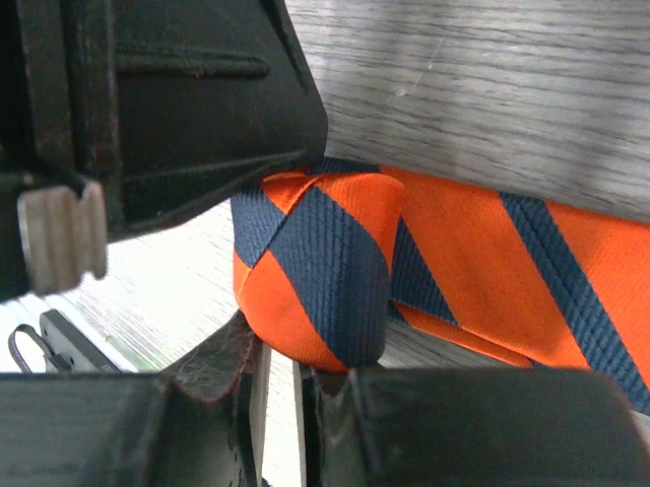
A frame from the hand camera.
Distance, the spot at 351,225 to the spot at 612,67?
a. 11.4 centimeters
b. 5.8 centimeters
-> b
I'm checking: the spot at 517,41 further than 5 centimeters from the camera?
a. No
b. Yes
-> b
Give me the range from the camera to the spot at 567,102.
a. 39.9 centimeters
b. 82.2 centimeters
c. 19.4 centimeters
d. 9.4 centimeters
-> d
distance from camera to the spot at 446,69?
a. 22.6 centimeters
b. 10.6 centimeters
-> b
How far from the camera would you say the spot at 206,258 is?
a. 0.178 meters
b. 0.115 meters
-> a
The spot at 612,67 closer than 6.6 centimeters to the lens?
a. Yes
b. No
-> b
